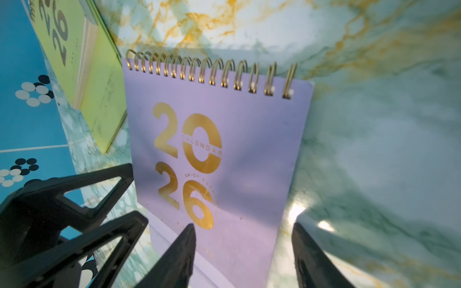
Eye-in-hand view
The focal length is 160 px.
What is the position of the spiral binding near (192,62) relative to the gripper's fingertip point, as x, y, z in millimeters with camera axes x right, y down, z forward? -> -28, -94, 0
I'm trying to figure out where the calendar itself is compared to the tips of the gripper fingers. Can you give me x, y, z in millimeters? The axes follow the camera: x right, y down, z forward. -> -14, -63, -1
